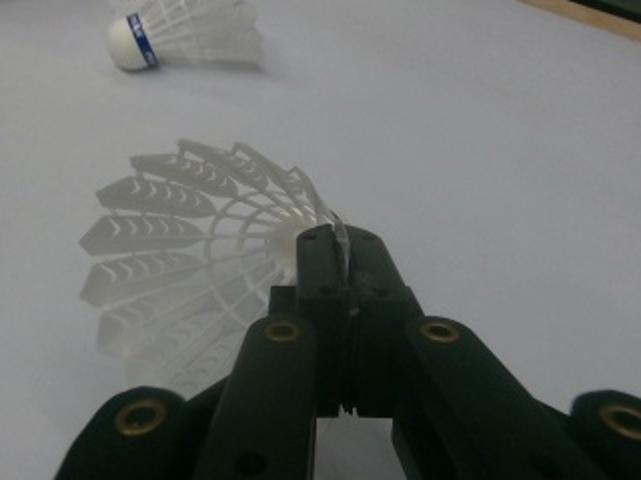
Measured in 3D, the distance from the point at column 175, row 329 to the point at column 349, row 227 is 0.069 metres.
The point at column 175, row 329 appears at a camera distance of 0.144 metres.
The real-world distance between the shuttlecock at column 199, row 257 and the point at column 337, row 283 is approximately 0.090 metres.
